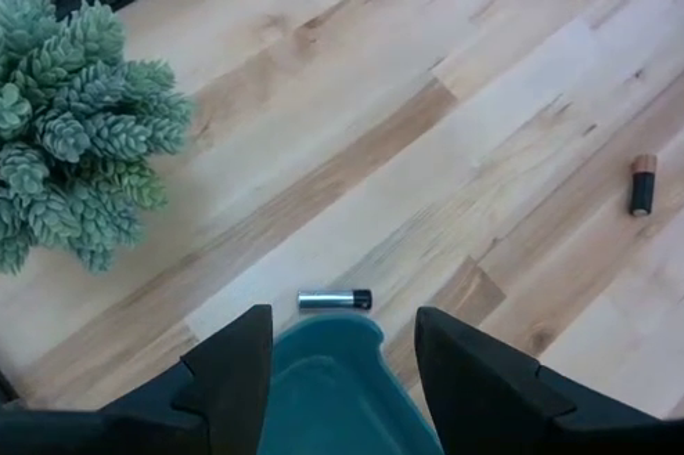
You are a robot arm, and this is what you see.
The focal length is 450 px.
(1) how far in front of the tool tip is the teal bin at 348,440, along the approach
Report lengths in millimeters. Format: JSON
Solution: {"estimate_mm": 131}
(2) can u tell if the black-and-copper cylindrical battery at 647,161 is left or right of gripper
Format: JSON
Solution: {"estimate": "right"}
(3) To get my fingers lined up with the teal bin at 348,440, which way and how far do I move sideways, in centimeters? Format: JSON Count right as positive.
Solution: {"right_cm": 1.7}
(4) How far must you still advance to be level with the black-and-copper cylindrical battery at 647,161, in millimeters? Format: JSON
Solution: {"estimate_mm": 259}
